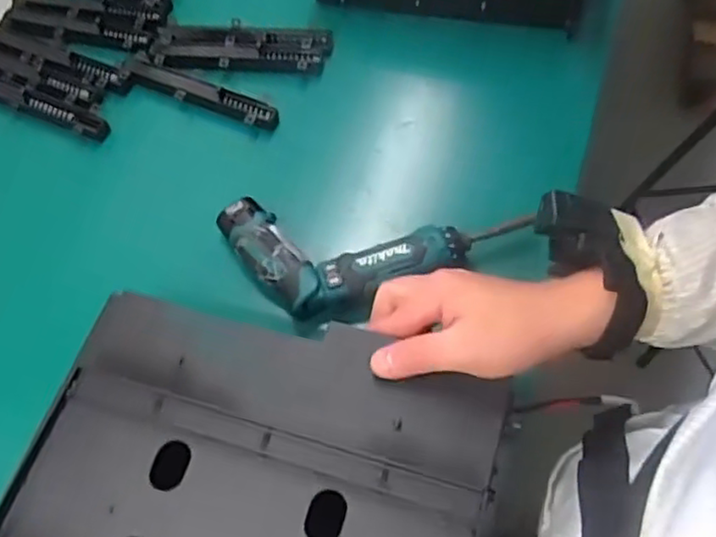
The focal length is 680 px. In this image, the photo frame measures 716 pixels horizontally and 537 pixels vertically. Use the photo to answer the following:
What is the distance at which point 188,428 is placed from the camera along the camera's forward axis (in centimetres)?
48.0

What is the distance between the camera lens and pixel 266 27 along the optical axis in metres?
0.739

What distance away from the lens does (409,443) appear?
466 millimetres

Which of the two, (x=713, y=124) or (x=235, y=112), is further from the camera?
(x=713, y=124)

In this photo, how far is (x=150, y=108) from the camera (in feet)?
2.343

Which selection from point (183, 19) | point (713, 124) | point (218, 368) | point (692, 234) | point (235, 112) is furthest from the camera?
point (713, 124)

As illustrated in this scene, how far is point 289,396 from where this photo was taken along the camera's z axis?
492mm

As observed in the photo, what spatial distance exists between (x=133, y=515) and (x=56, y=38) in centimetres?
53.6

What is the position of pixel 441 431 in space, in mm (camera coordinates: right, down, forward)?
(58, 113, 469)

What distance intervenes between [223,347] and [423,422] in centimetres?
15.7

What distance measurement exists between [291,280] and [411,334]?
0.487 ft

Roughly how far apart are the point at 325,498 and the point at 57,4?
62.6 cm

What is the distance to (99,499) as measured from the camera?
18.03 inches

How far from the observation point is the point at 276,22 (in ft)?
2.483

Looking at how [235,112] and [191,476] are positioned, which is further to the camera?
[235,112]

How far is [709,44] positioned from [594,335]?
4.271ft

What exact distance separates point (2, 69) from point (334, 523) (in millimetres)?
602

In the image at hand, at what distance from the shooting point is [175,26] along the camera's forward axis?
738mm

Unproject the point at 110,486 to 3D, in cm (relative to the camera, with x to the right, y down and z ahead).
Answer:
(-16.7, 14.7, 46.1)

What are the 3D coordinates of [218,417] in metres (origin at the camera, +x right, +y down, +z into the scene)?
(-0.100, 0.107, 0.488)

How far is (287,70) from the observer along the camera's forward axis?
715mm

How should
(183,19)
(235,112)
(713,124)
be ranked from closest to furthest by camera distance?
(235,112) → (183,19) → (713,124)
